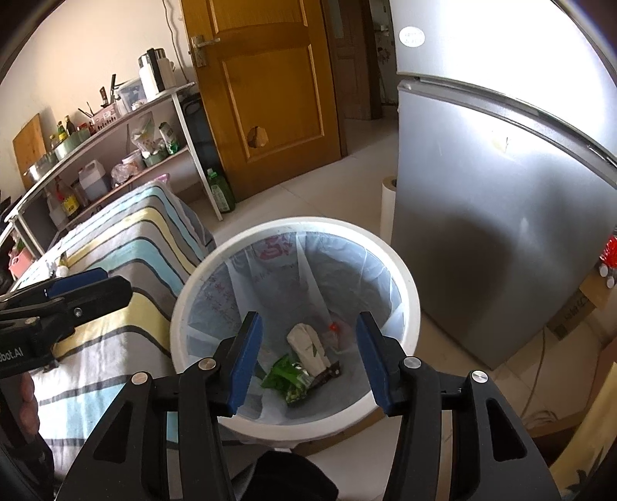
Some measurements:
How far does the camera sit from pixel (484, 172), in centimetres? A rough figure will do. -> I'd say 29 centimetres.
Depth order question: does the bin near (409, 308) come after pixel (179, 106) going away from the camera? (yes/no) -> No.
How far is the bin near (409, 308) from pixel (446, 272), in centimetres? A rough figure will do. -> Best guess: 39 centimetres.
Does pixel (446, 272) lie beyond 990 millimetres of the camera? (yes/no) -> No.
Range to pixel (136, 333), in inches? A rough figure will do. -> Estimated at 6 inches.
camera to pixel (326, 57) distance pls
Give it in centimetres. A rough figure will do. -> It's roughly 99 centimetres from the lens.
